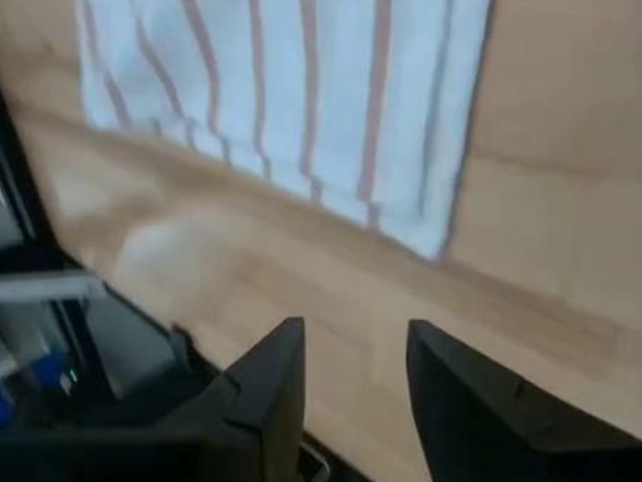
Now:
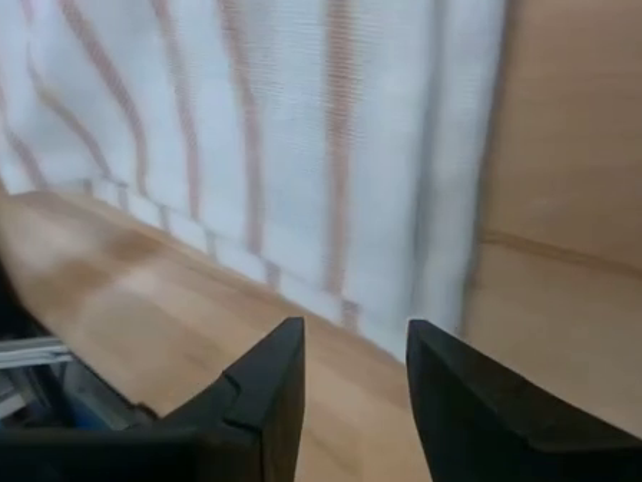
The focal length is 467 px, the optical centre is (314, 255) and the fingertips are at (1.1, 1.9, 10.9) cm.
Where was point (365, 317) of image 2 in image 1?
[385, 215]
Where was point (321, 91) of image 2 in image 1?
[368, 46]
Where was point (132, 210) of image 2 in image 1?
[197, 144]
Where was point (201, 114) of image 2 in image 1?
[271, 63]
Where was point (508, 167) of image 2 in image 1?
[487, 102]
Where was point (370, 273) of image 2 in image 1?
[392, 182]
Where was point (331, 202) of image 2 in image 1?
[368, 130]
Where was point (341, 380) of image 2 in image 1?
[358, 271]
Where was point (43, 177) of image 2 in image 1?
[128, 114]
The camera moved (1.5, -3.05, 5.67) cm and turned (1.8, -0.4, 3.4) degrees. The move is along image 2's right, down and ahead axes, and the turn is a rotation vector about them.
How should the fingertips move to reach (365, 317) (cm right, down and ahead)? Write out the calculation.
Same point in image 1: (385, 215)
Lens distortion: small
Without the rotation = (385, 215) rotated by (-1.8, 0.4, -3.4) degrees = (386, 225)
Disparity in y = 225 − 317 = -92 px
Pixels from centre = 225 − 255 = -30 px
Depth = (focal length × move down − pixels from centre × move ahead) ÷ disparity = (467 × (-3.05) − (-30) × 5.67) ÷ (-92) = (-1424.35 − (-170.1)) ÷ (-92) = -1254.25 ÷ (-92) = 13.6 cm
Right of the camera = (x − centre x) × depth ÷ focal length = (365 − 314) × 13.6 ÷ 467 = 1.5 cm
Down from the camera = (y − centre y) × depth ÷ focal length = (317 − 255) × 13.6 ÷ 467 = 1.8 cm
From the fingertips = (right, down, depth) − fingertips = (1.5, 1.8, 13.6) − (1.1, 1.9, 10.9) = (0.4, -0.1, 2.7) cm
Would the fingertips close on that exact spot? no
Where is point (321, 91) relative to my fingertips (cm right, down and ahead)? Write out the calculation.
Same point in image 1: (368, 46)
Lens distortion: small
Without the rotation = (368, 46) rotated by (-1.8, 0.4, -3.4) degrees = (359, 60)
Disparity in x = 359 − 321 = 38 px
Pixels from centre = 359 − 314 = 45 px
Depth = (focal length × move right − pixels from centre × move ahead) ÷ disparity = (467 × 1.5 − 45 × 5.67) ÷ 38 = (700.5 − 255.15) ÷ 38 = 445.35 ÷ 38 = 11.7 cm
Right of the camera = (x − centre x) × depth ÷ focal length = (321 − 314) × 11.7 ÷ 467 = 0.2 cm
Down from the camera = (y − centre y) × depth ÷ focal length = (91 − 255) × 11.7 ÷ 467 = -4.1 cm
From the fingertips = (right, down, depth) − fingertips = (0.2, -4.1, 11.7) − (1.1, 1.9, 10.9) = (-0.9, -6.0, 0.8) cm
Would the fingertips close on that exact spot? no
